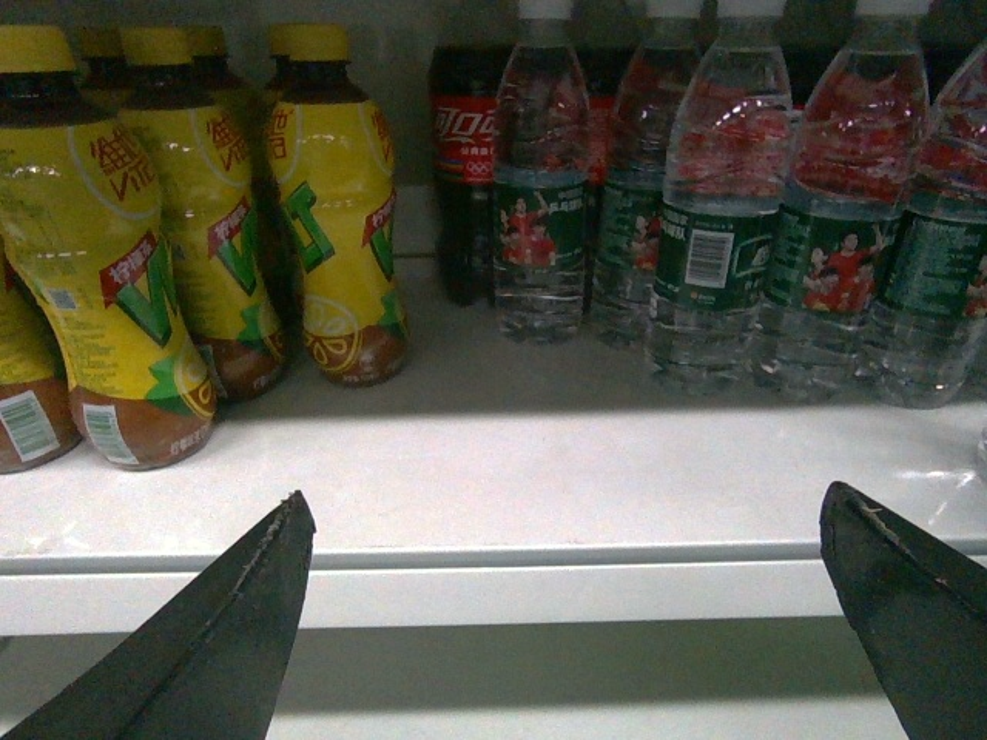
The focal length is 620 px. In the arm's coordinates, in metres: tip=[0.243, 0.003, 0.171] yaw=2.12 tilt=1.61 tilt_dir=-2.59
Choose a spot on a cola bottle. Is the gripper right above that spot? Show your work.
Cola bottle: pixel (463, 153)
Spot straight below the gripper: below the image
Offset right in the image ~ -0.041 m
Offset up in the image ~ 0.389 m
Image right, in the arm's axes = (cos(yaw), sin(yaw)) = (cos(2.12), sin(2.12)) = (-0.522, 0.853)
Image up, in the arm's axes = (-sin(yaw), cos(yaw)) = (-0.853, -0.522)
Move = offset right * image right + offset up * image up = -0.041 * (-0.522, 0.853) + 0.389 * (-0.853, -0.522) = (-0.310, -0.238) m
Goal = tip + move = (0.243, 0.003) + (-0.310, -0.238) = (-0.067, -0.235) m
Distance to move = sqrt((-0.310)**2 + (-0.238)**2) = 0.391 m
Lined up (within 0.02 m)? 0.391 >= 0.02, so no
